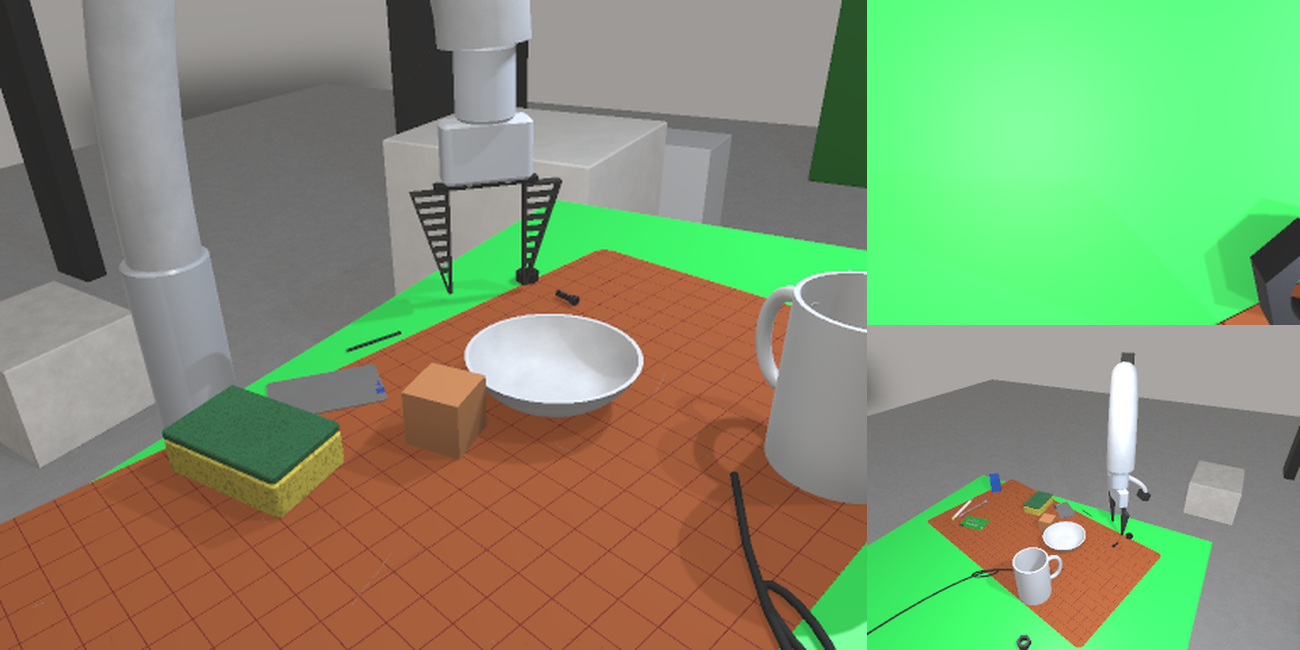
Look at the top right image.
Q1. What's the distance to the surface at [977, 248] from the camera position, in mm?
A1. 112 mm

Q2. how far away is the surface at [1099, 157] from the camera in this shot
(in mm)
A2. 107 mm

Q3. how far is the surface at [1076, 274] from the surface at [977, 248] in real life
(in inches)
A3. 0.7 in

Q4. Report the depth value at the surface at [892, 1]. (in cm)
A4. 9.8 cm

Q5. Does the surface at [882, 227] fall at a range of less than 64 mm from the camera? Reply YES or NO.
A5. NO

